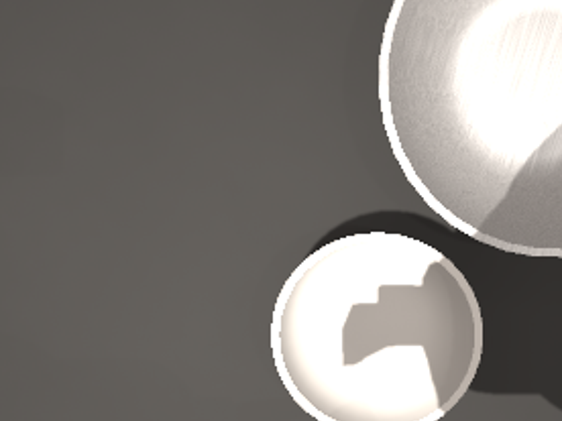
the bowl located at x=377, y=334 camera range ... 24 centimetres
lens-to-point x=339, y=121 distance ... 24 centimetres
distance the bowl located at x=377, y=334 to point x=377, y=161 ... 7 centimetres
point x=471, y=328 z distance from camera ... 22 centimetres
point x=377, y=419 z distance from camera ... 23 centimetres
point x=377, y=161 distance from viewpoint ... 24 centimetres
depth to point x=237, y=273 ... 26 centimetres
